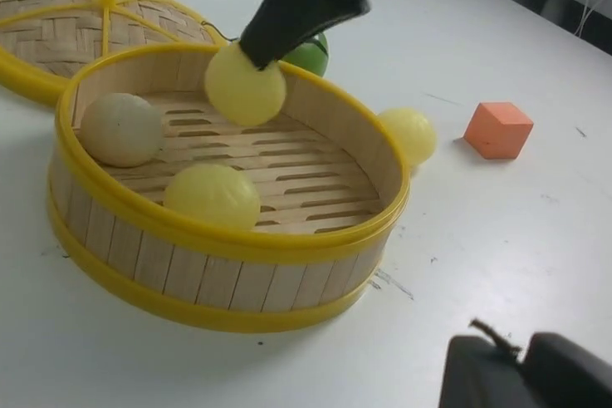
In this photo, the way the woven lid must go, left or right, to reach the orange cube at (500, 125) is right.
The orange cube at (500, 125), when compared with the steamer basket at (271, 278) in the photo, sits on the right.
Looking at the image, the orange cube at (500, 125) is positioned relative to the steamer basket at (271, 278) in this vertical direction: up.
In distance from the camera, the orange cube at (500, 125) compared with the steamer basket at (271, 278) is farther.
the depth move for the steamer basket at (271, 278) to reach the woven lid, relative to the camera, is farther
